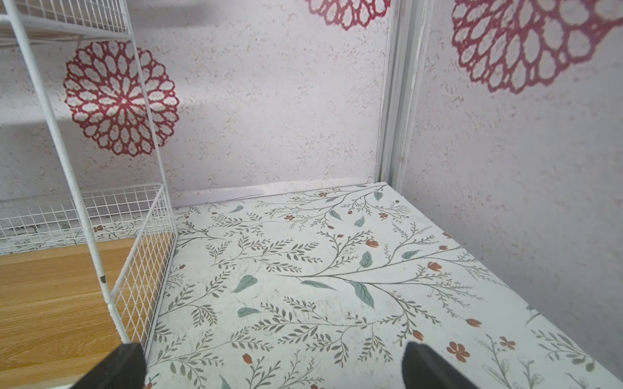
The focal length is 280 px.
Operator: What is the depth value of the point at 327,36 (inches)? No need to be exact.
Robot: 19 in
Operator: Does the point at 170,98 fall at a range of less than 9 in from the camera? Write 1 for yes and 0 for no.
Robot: 0
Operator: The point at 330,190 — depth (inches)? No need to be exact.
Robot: 21 in
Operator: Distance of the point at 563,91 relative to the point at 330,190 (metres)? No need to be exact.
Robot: 0.31 m
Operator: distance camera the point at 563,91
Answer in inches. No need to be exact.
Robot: 12 in
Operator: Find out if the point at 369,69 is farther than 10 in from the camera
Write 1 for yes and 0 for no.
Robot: 1
